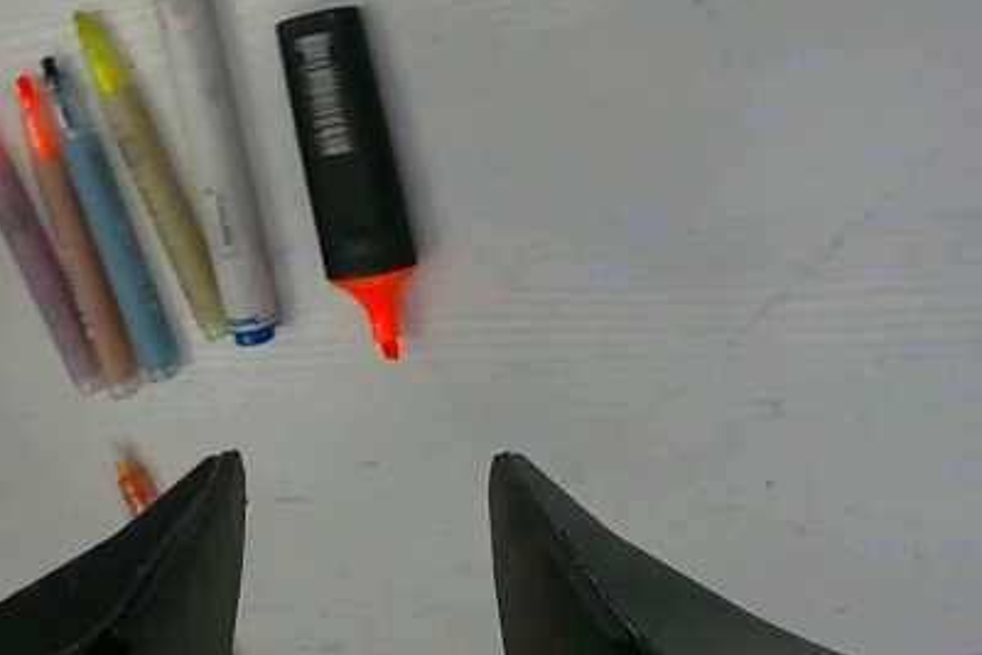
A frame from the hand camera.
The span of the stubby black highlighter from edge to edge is 1 inch.
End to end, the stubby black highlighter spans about 4 inches.
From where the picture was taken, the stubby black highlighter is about 10 inches away.
